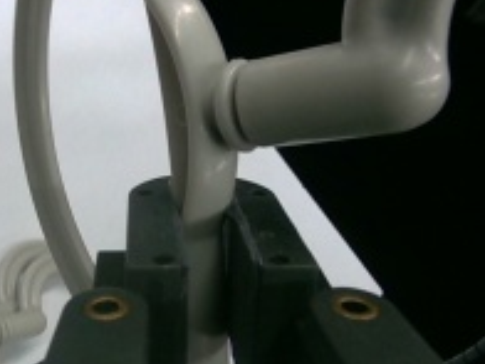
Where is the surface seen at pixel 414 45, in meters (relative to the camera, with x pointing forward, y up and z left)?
(0.077, 0.018, -0.023)

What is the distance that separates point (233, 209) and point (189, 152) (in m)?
0.013

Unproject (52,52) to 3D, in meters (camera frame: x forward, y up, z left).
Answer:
(0.375, 0.094, 0.138)

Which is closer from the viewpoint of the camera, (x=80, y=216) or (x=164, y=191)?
(x=164, y=191)

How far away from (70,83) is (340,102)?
0.327m

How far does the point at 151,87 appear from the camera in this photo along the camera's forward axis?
0.452m

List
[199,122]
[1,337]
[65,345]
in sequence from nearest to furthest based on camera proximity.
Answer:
[65,345] → [199,122] → [1,337]

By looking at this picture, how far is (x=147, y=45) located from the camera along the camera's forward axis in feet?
1.581

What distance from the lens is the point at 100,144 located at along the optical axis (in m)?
0.362

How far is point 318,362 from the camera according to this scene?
2.72 inches

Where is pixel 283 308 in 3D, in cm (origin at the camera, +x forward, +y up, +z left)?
(7.8, -1.8, -0.5)

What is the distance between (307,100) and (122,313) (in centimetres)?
4.1

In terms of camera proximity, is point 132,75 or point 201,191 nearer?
point 201,191

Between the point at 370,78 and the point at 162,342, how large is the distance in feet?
0.156

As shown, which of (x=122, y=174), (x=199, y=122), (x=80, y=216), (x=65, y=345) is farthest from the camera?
(x=122, y=174)

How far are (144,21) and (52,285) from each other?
1.015 ft

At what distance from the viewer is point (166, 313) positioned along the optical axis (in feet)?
0.251

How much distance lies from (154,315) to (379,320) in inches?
1.18

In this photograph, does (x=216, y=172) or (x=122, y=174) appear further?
(x=122, y=174)

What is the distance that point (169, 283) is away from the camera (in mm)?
76

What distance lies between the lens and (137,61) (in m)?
0.457

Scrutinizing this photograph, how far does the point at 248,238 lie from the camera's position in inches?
3.32

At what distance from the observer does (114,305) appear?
7.0cm
